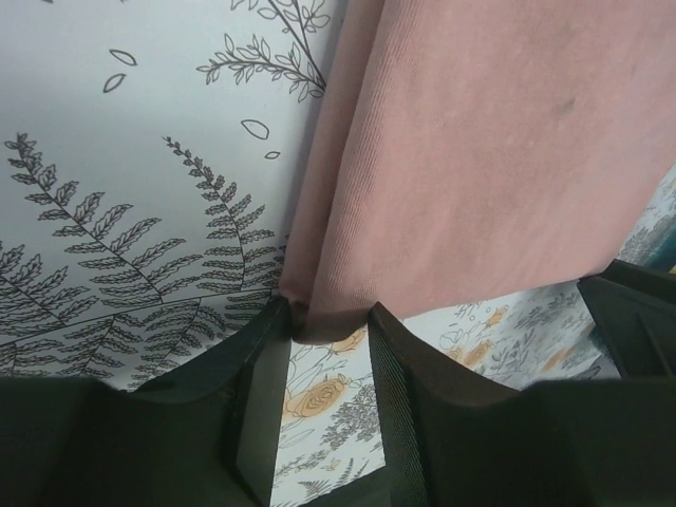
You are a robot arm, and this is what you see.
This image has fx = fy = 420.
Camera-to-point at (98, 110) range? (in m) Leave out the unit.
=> 0.084
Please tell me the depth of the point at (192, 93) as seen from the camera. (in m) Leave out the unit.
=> 0.093
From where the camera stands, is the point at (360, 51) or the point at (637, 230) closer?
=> point at (360, 51)
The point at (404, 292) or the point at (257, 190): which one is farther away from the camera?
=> point at (404, 292)
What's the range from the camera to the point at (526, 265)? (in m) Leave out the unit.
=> 0.209
